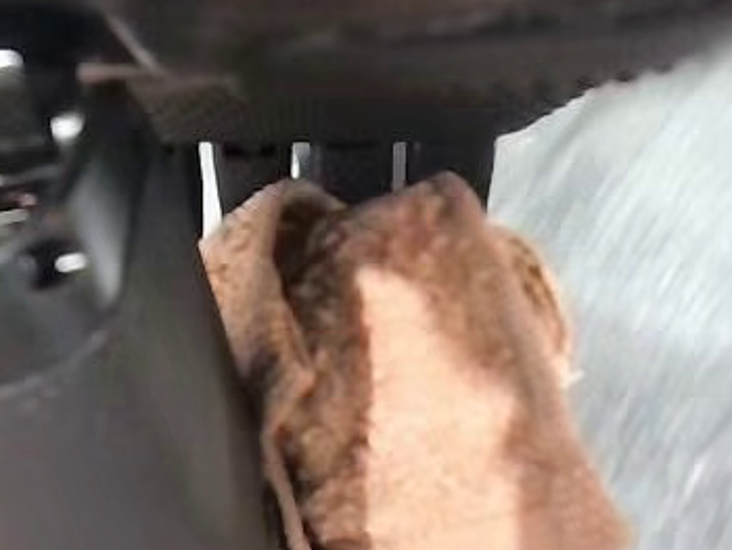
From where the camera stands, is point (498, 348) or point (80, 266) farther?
point (498, 348)

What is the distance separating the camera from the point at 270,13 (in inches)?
1.96

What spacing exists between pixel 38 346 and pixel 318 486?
0.124 feet

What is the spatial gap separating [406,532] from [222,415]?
0.088 feet

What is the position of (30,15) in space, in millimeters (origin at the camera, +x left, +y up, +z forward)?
(26, 20, 47)

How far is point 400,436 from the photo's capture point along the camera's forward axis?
0.240 feet

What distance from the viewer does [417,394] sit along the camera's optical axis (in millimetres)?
73

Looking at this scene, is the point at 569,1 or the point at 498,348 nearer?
the point at 569,1

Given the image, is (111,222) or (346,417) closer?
(111,222)

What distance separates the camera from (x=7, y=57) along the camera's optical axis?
47 mm

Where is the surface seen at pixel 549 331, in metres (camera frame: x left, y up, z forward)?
(-0.023, -0.007, 0.084)

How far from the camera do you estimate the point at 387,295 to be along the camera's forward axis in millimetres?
73

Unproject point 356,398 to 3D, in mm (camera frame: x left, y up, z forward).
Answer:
(1, -14, 72)

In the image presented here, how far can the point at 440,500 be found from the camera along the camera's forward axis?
0.248 feet

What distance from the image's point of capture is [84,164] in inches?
2.00

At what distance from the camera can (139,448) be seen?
5.7 centimetres

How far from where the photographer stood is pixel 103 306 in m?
0.05

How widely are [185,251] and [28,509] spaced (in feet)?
0.10

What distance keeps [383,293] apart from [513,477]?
0.089 feet
